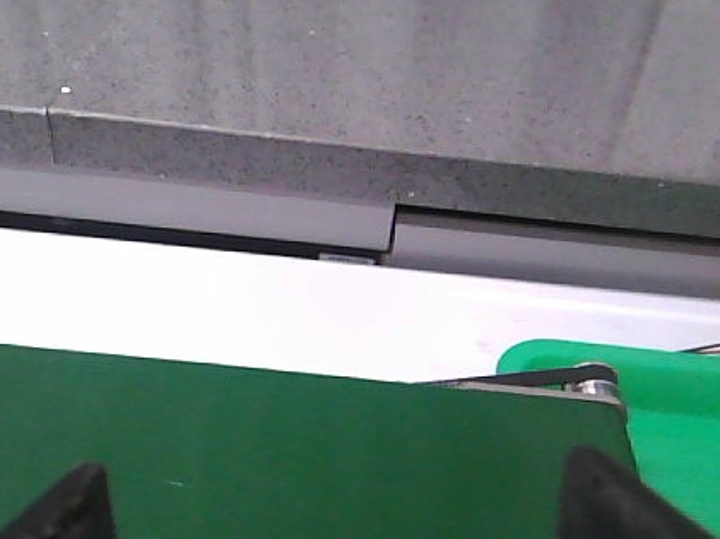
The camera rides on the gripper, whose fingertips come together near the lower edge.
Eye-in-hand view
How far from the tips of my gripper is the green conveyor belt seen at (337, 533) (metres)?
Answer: about 0.221m
